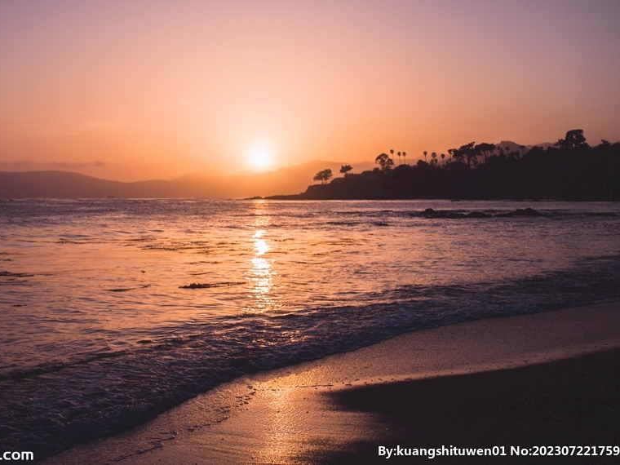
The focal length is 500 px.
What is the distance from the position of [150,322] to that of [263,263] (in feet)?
34.7

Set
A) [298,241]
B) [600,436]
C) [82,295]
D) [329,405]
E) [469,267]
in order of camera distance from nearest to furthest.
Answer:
1. [600,436]
2. [329,405]
3. [82,295]
4. [469,267]
5. [298,241]

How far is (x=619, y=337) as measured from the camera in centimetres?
917

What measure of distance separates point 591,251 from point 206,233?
26040 mm

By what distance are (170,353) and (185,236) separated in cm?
2887

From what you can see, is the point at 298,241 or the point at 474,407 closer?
the point at 474,407

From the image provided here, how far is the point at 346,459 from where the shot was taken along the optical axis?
4.56 m

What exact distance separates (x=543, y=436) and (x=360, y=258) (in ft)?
54.9

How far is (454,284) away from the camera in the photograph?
596 inches

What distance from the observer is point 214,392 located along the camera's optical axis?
6492 millimetres

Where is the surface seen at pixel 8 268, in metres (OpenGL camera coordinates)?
(-10.33, -1.25, -16.48)

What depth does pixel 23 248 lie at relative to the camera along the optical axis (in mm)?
23433

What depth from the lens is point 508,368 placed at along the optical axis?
7363 millimetres

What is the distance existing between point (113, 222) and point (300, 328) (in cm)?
4797

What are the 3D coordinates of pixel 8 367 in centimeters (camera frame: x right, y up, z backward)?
(-428, -192, -683)

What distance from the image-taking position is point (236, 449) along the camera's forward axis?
474 centimetres

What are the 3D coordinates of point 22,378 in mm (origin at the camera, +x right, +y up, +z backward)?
(-3836, -1958, -6428)

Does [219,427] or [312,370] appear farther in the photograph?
[312,370]

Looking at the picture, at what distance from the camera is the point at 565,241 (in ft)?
101

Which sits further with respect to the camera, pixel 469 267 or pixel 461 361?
pixel 469 267

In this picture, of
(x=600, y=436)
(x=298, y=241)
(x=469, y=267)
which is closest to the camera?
(x=600, y=436)

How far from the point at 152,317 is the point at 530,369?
6.90 metres

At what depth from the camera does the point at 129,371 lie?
6958mm
